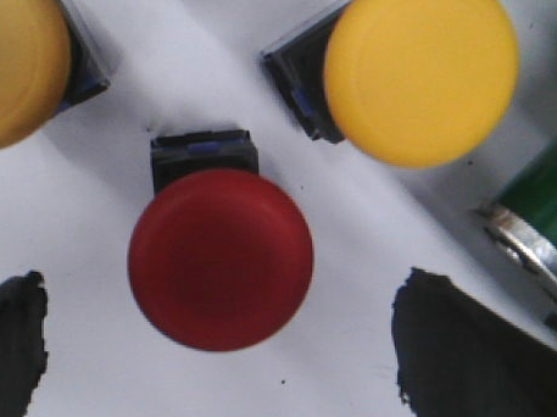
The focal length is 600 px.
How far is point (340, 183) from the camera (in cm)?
20.1
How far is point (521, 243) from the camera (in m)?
0.13
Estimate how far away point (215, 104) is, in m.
0.19
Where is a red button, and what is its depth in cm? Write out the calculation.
Pixel: (221, 244)
Edges: (128, 260), (312, 260)
Apparent size = 312 - 128 = 184 px
Actual size ≈ 3.8 cm
Depth = focal length · actual size / apparent size = 600 · 3.8 / 184 = 12.4 cm
